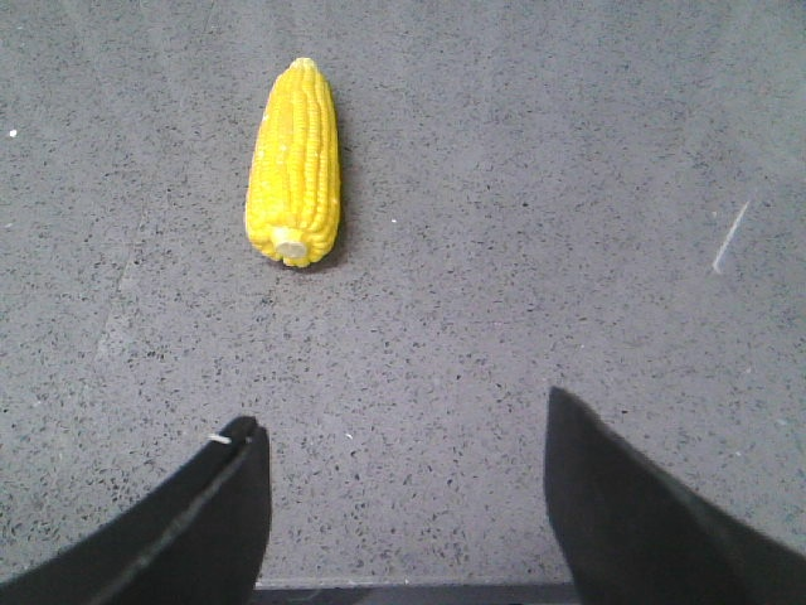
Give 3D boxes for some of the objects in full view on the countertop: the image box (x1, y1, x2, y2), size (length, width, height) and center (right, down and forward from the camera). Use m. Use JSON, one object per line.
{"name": "yellow corn cob", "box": [244, 58, 340, 267], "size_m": [0.163, 0.048, 0.046], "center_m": [-0.061, -0.090, 0.379]}

